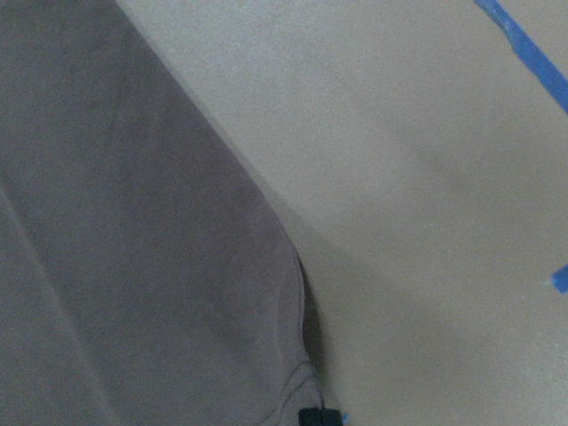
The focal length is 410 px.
**Question:** Please compare the spot at pixel x=555, y=346 and the spot at pixel x=286, y=23 and say which is nearer to the camera.
A. the spot at pixel x=286, y=23
B. the spot at pixel x=555, y=346
**Answer:** B

**Question:** Give me the range from the camera to the spot at pixel x=169, y=72.
A. 0.119 m
B. 0.236 m
**Answer:** B

**Question:** Could you estimate how far the spot at pixel x=25, y=321 is from the camera?
A. 0.243 m
B. 0.047 m
C. 0.081 m
D. 0.140 m
**Answer:** A

**Question:** Guess how far the spot at pixel x=269, y=329 is from the lens.
A. 0.406 m
B. 0.216 m
**Answer:** B

**Question:** Estimate depth: the spot at pixel x=143, y=163.
A. 0.138 m
B. 0.235 m
**Answer:** B

**Question:** Estimate depth: the spot at pixel x=207, y=28.
A. 0.459 m
B. 0.903 m
C. 0.234 m
**Answer:** C

